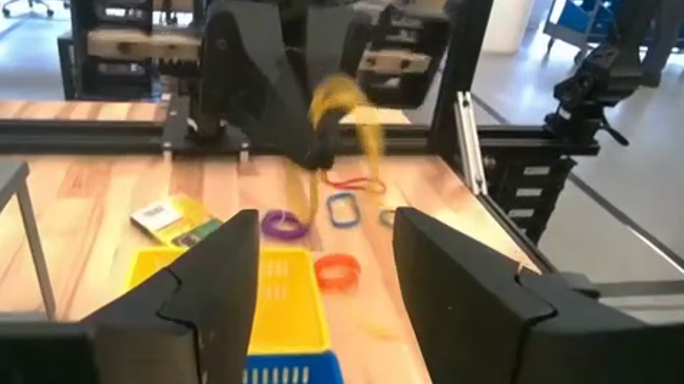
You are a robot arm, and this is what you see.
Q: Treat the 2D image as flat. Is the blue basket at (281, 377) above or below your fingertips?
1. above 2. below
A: 2. below
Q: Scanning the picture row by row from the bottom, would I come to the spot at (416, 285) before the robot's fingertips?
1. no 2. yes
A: 2. yes
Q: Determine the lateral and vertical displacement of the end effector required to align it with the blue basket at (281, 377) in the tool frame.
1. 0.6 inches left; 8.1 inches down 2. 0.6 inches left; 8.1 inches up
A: 1. 0.6 inches left; 8.1 inches down
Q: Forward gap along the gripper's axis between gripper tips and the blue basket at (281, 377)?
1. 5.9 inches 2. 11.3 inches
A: 1. 5.9 inches
